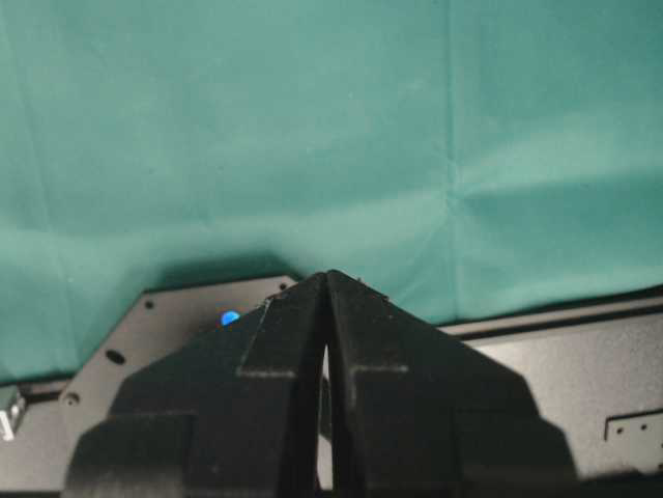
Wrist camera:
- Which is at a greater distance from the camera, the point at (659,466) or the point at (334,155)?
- It's the point at (659,466).
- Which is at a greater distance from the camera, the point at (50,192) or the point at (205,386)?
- It's the point at (50,192).
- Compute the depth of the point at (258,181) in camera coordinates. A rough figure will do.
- About 40 centimeters.
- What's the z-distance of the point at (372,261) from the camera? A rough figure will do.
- I'd estimate 43 centimeters.
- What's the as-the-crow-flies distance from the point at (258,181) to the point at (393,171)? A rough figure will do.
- Around 8 centimeters.
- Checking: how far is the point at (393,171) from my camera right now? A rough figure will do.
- About 41 centimeters from the camera.
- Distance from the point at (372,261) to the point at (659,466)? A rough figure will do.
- Approximately 30 centimeters.
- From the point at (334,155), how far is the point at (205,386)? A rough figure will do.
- roughly 32 centimeters
